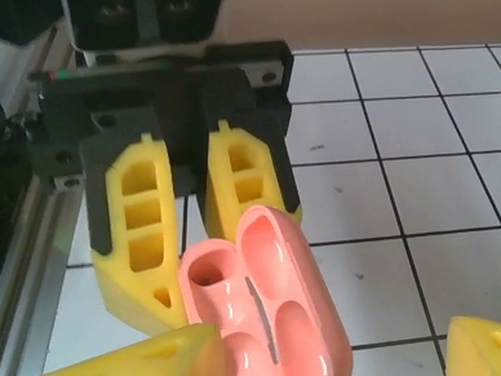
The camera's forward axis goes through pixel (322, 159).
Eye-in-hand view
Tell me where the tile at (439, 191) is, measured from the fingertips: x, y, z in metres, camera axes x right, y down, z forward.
(0.117, -0.001, 0.425)
